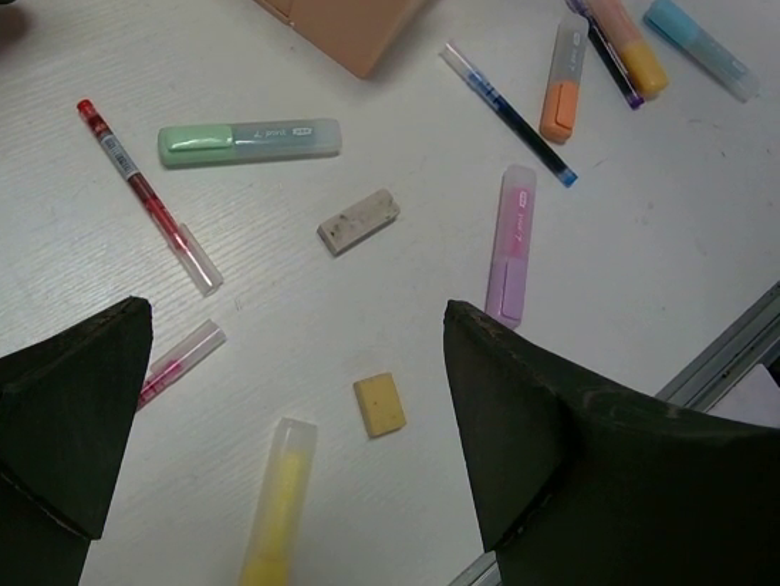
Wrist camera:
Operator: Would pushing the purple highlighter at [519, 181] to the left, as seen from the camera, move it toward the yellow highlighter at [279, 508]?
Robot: yes
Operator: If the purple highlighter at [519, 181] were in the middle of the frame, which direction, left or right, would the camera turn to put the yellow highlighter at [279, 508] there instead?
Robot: left
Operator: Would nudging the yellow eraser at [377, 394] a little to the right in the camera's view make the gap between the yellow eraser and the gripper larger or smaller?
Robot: larger
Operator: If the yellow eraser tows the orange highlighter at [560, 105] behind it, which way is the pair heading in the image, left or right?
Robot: left
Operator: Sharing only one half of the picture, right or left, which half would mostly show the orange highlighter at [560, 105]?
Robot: right
